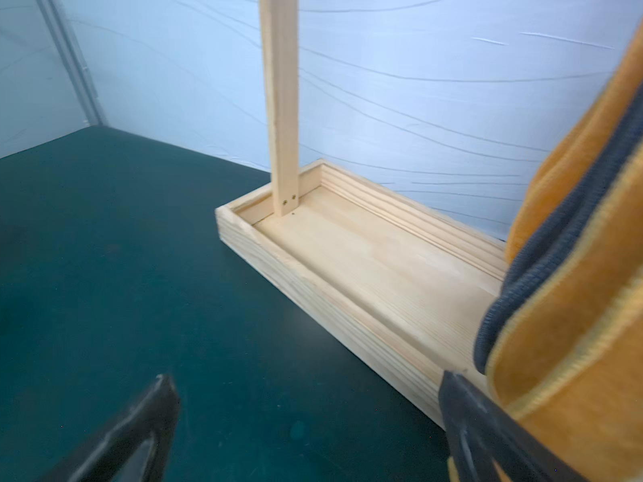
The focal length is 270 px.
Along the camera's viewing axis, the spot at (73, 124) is 64.9 cm out.
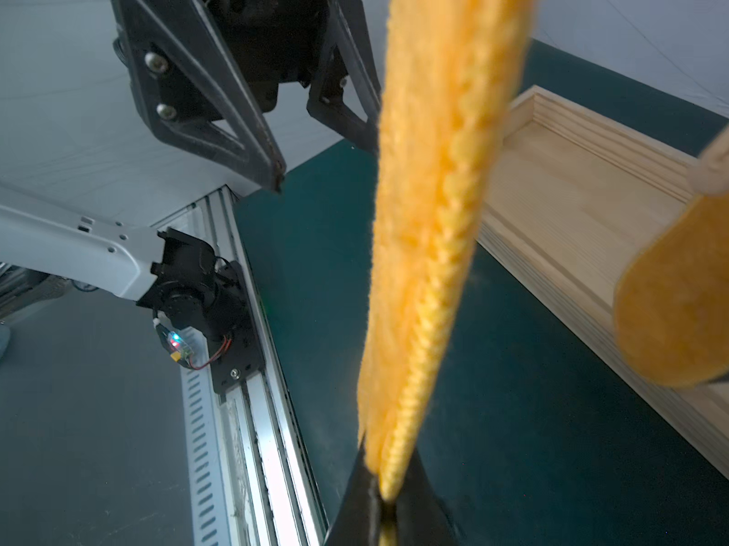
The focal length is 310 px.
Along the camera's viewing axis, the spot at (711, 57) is 41.0 cm out.
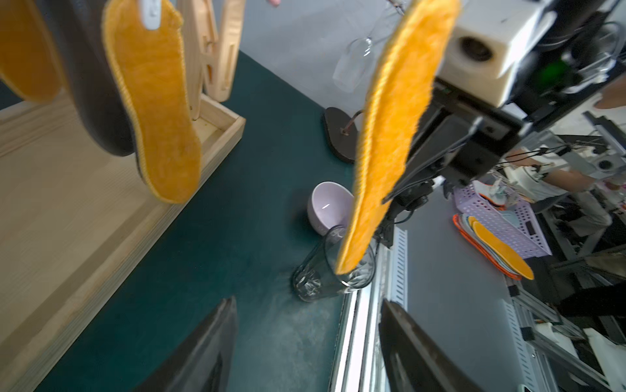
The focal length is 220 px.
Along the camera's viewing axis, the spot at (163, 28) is 16.0 cm out.
